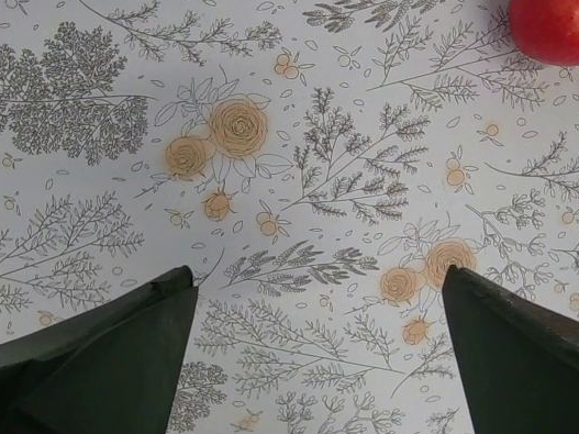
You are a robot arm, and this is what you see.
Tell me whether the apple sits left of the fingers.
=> no
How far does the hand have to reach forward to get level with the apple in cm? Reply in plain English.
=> 16 cm.
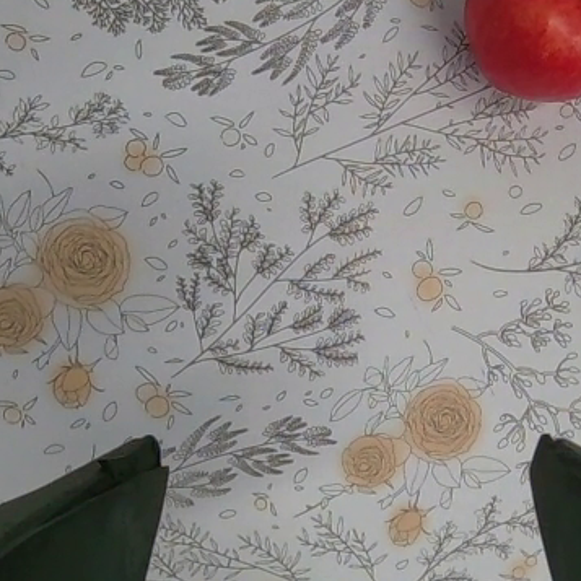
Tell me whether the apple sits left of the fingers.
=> no
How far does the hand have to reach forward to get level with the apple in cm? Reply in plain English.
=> 16 cm.
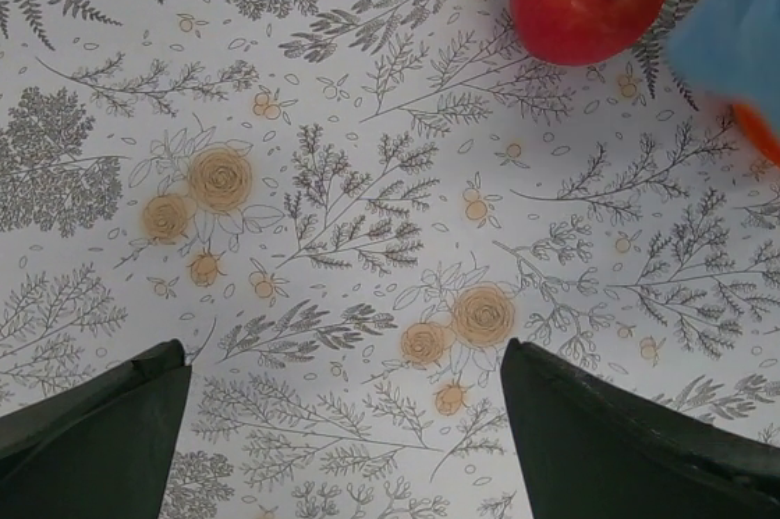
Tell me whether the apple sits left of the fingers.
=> no
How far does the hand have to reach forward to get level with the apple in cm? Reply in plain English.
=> 19 cm.
